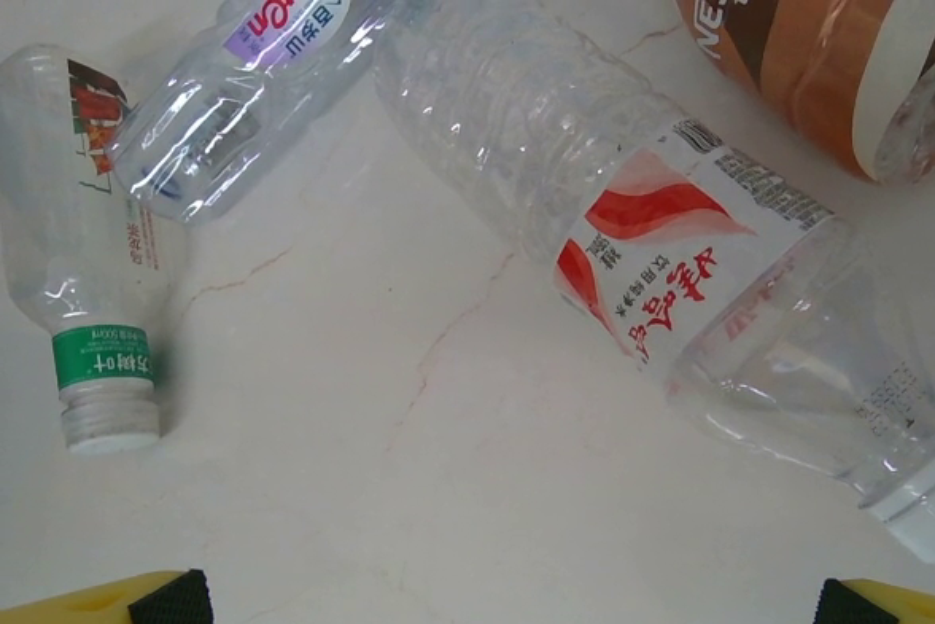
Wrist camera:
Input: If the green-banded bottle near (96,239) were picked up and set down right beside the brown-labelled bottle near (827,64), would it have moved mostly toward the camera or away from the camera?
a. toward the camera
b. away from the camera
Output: a. toward the camera
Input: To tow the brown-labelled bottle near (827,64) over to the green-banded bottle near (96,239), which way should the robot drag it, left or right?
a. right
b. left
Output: b. left
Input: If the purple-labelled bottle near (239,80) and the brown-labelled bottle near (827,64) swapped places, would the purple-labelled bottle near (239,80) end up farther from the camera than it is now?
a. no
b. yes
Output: a. no
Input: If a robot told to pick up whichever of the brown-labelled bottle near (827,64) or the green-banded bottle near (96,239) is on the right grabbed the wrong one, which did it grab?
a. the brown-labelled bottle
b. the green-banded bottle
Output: b. the green-banded bottle
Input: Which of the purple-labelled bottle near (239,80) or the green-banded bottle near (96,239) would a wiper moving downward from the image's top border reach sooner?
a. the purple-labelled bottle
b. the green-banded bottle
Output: a. the purple-labelled bottle
